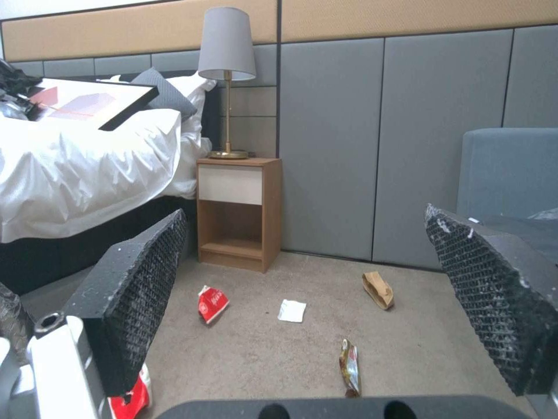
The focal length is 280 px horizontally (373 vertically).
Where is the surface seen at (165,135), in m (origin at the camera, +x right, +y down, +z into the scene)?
(-0.438, -0.214, 1.089)

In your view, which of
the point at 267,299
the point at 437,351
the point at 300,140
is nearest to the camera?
the point at 437,351

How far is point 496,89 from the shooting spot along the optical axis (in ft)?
3.654

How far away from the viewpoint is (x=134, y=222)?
1049mm

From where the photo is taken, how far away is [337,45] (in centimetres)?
128.4

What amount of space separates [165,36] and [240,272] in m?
1.055

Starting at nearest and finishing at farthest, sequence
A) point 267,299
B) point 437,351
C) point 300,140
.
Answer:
point 437,351 < point 267,299 < point 300,140

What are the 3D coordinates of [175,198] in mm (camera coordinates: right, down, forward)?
(-467, -39, 1272)

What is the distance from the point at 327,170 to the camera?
1.384m

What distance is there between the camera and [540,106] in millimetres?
1079

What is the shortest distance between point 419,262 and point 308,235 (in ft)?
1.734

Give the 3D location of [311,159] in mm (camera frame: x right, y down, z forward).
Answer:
(160, -186, 1403)

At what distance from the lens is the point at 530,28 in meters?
1.064

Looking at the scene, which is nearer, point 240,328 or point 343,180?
point 240,328

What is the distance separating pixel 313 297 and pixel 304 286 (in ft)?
0.298

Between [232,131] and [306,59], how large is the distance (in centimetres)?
47.5

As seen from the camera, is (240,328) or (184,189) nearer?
(240,328)

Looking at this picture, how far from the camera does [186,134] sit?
1299 millimetres

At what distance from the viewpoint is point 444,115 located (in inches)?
46.35

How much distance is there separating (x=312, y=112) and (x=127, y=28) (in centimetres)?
113.1

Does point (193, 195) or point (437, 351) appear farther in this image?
point (193, 195)

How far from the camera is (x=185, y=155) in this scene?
4.128 ft

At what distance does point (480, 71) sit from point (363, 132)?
1.560 feet
